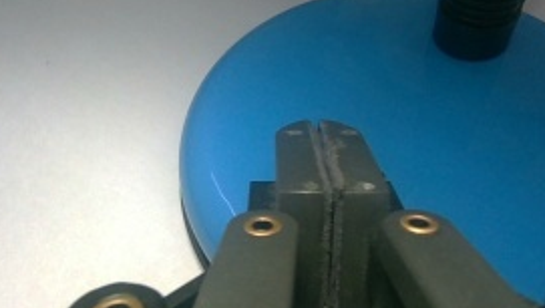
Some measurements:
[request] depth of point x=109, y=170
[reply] 156 millimetres.
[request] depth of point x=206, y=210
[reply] 118 millimetres.
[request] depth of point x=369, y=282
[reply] 77 millimetres.
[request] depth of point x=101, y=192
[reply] 150 millimetres.
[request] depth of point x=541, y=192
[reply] 110 millimetres.
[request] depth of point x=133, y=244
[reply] 138 millimetres.
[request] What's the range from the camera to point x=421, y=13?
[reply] 153 millimetres.
